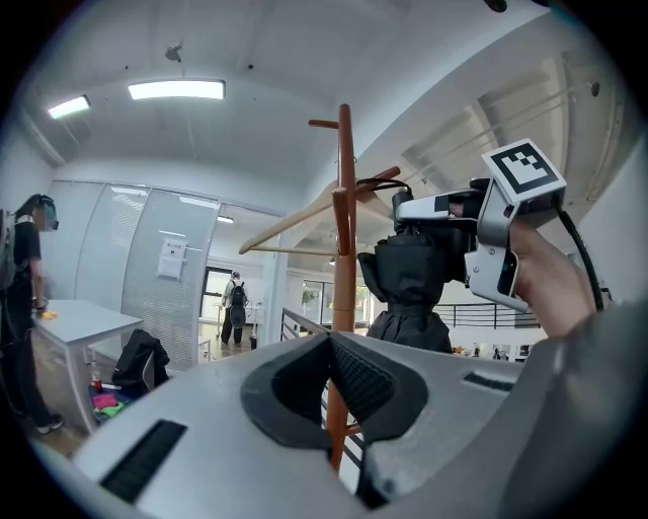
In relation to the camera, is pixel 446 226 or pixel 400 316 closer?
pixel 446 226

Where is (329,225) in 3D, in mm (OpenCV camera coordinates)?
(135, -981, 4455)

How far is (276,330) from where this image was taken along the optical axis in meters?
1.856

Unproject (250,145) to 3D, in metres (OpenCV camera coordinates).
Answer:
(-1.273, -1.941, 2.116)

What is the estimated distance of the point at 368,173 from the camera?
1.063 m

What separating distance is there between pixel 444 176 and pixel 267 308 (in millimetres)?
4171

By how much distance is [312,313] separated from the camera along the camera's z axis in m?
5.462

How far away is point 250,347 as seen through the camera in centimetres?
290.9

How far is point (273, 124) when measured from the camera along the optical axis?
5.946 feet

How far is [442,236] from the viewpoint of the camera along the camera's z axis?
0.537ft

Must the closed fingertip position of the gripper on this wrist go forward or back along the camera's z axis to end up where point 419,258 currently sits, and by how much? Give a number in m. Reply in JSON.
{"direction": "forward", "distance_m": 0.054}

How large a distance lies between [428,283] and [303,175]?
9.445 ft

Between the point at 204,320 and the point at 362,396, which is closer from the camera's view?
the point at 362,396

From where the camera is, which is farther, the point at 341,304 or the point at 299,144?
the point at 299,144

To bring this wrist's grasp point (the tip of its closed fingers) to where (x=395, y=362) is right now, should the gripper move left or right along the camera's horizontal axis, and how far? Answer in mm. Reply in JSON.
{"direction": "right", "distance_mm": 27}

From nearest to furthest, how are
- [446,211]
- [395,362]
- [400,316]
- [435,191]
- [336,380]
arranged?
[395,362], [336,380], [446,211], [400,316], [435,191]

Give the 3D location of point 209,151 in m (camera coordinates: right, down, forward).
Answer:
(-1.955, -1.811, 1.897)

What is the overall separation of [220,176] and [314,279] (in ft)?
13.731

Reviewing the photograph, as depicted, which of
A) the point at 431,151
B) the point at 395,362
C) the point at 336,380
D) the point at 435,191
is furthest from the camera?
the point at 435,191

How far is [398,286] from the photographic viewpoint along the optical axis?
0.580 feet

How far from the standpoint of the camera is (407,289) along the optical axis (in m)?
0.169

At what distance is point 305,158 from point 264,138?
30.96 inches

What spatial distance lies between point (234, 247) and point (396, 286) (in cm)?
475.4

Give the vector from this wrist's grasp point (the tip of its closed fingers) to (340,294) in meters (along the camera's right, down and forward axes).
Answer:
(0.013, -0.005, 0.092)

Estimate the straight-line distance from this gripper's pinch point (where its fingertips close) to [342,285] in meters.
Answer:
0.096

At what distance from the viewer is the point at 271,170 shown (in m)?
2.283

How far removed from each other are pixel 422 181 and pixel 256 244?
3477 millimetres
